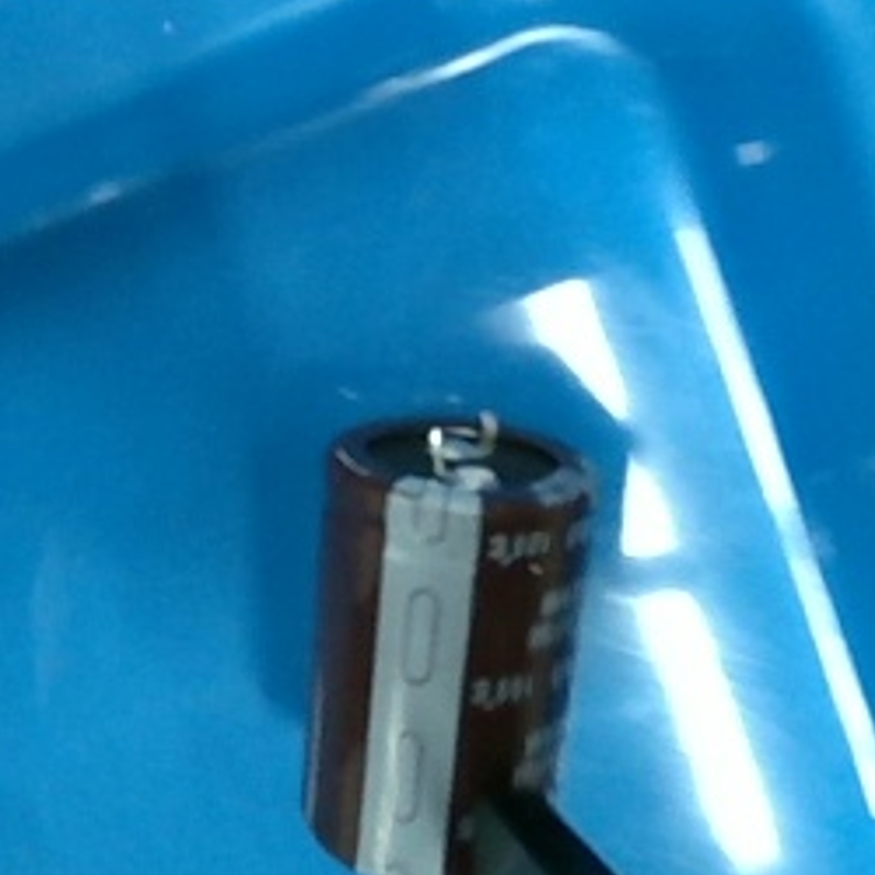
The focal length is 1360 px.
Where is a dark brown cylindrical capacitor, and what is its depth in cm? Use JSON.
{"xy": [453, 519], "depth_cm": 13.7}
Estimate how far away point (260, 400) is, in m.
0.160
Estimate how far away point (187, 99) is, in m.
0.130
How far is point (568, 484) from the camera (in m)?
0.144
